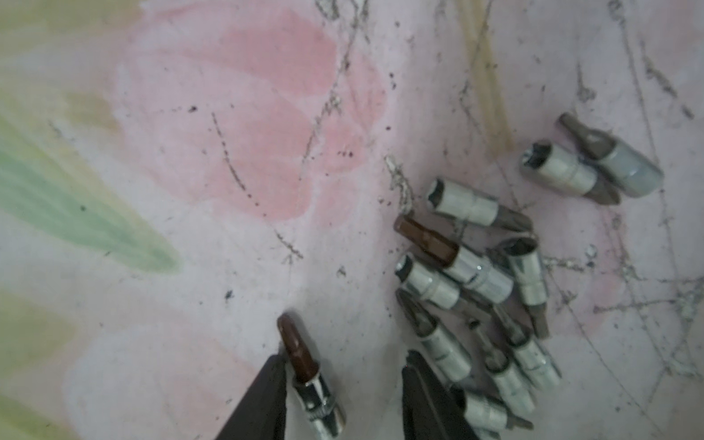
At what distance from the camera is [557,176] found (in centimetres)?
8.7

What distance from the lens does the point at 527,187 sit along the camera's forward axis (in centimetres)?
9.7

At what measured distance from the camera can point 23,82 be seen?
7.2 centimetres

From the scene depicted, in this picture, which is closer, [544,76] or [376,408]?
[544,76]

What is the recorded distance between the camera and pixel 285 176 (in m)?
0.087

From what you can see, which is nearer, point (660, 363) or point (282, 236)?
point (282, 236)

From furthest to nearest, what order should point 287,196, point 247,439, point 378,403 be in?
point 378,403, point 287,196, point 247,439

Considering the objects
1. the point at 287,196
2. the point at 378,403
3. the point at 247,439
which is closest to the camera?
the point at 247,439

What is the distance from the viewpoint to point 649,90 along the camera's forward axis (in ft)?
0.307

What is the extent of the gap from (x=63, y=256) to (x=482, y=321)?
128 mm

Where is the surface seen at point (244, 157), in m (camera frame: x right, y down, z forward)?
(-0.031, -0.017, 0.084)

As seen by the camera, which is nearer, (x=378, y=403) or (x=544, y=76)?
(x=544, y=76)

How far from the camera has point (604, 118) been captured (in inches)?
3.71

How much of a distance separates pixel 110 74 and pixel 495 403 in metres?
0.150

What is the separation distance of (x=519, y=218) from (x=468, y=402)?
5.8 cm

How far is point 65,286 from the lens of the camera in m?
0.087

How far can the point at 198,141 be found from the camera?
0.267ft

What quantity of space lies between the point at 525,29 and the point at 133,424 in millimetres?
168

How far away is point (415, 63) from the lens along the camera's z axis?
0.273ft

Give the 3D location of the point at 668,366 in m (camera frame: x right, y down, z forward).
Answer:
(0.120, 0.051, 0.122)

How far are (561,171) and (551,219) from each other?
2.0 cm

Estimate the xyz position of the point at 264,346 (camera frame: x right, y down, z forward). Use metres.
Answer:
(-0.029, 0.038, 0.099)

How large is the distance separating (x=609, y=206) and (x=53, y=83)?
0.554 ft
